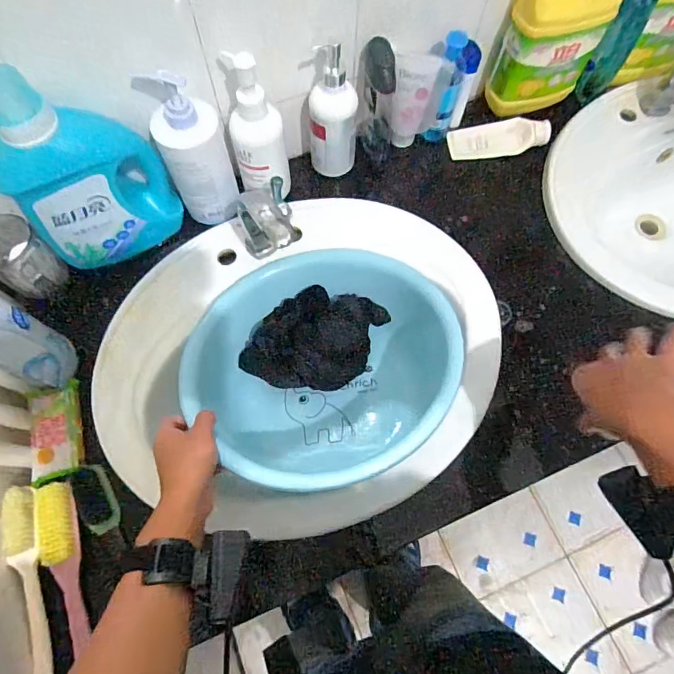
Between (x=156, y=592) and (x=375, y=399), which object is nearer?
(x=156, y=592)

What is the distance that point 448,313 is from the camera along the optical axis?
0.54m

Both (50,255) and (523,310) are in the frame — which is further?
(523,310)

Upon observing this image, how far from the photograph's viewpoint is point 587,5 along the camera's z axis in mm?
622

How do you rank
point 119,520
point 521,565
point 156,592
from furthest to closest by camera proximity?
point 521,565 → point 119,520 → point 156,592

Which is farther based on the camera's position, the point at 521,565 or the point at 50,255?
the point at 521,565

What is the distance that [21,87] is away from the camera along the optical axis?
17.30 inches

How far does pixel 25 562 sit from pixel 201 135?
1.732 ft

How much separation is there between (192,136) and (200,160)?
0.094ft

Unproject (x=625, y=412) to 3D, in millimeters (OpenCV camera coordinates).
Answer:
(239, 63, 378)

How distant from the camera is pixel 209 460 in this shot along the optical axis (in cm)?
46.3

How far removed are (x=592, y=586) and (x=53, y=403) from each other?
4.418 ft

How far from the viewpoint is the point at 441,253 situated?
0.69 m

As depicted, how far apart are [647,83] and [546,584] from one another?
46.87 inches

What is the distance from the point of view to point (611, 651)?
1182mm

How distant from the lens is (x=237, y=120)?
1.920ft

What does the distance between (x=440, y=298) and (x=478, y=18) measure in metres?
0.41

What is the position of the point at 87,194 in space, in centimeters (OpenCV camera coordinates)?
(-29.8, -17.0, 54.4)

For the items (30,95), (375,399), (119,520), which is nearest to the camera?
(30,95)

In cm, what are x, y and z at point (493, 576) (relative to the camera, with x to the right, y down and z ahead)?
(41.3, 63.4, 120.9)

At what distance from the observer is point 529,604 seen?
1.22 meters

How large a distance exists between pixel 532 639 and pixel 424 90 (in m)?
1.33

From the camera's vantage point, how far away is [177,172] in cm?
57.9
